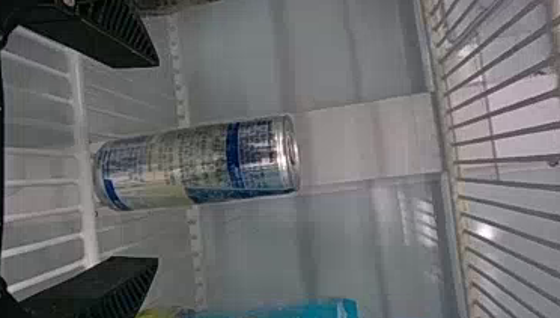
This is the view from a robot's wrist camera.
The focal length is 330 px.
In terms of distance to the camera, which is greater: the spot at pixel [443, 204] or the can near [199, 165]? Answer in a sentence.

In this photo, of the spot at pixel [443, 204] and the can near [199, 165], the more distant one is the spot at pixel [443, 204].

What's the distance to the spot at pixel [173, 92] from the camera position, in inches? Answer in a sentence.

The estimated depth of the spot at pixel [173, 92] from the camera is 14.6 in.

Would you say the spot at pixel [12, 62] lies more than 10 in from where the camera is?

No.

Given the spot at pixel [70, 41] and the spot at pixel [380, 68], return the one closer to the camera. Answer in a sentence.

Of the spot at pixel [70, 41] and the spot at pixel [380, 68], the shallower in depth is the spot at pixel [70, 41].

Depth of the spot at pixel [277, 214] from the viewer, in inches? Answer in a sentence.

The camera's distance to the spot at pixel [277, 214] comes out to 15.1 in.

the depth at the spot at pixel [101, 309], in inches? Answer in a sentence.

In camera coordinates, the spot at pixel [101, 309] has a depth of 4.6 in.

